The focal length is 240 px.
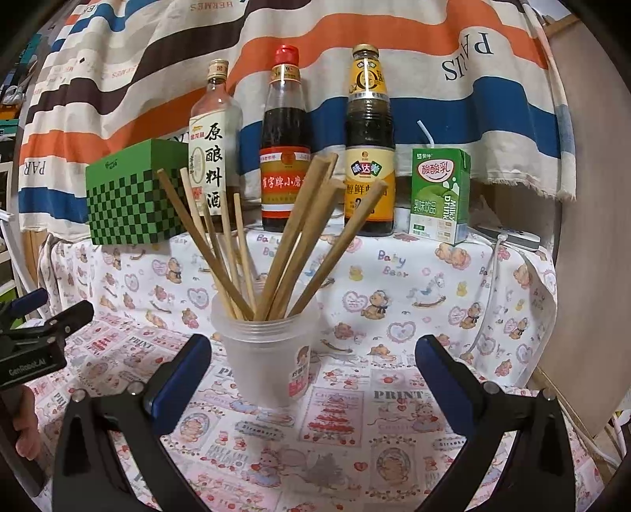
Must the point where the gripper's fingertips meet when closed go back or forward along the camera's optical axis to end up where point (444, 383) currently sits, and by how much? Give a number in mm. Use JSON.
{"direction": "back", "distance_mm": 55}

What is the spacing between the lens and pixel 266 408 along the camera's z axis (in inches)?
7.91

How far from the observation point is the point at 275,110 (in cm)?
24.6

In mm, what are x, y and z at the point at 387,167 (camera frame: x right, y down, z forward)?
(79, -106, 235)

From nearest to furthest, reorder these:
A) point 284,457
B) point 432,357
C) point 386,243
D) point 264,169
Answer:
point 432,357
point 284,457
point 386,243
point 264,169

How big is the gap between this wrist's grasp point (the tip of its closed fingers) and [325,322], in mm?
155

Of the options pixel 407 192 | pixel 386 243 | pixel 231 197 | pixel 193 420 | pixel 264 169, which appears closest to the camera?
pixel 193 420

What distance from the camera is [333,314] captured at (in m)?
0.28

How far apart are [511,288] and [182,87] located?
0.57 metres

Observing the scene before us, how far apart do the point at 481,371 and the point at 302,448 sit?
0.848ft

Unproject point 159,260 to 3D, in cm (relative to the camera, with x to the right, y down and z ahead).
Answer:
(-21.3, -0.8, 28.3)

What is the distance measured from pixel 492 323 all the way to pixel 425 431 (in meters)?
0.16

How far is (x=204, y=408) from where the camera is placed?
19.0 centimetres

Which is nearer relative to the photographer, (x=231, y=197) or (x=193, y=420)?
(x=193, y=420)

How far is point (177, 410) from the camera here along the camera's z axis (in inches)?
2.56

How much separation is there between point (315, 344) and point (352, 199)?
0.18 m

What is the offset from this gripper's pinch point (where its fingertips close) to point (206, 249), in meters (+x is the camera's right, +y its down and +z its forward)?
(-0.073, -0.047, 0.021)

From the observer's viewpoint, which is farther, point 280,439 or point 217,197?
point 217,197

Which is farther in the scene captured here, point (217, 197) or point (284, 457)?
point (217, 197)

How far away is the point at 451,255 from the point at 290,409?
231 millimetres

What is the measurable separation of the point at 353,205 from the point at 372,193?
0.474ft

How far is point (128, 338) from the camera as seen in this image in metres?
0.28

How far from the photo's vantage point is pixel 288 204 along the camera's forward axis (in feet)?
0.89

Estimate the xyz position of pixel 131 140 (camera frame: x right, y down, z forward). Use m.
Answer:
(-0.321, -0.222, 0.291)

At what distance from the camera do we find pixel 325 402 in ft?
0.69

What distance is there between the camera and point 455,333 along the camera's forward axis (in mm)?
262

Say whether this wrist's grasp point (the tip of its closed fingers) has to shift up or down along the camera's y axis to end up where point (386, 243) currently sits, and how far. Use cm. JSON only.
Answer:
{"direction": "up", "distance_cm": 6.0}
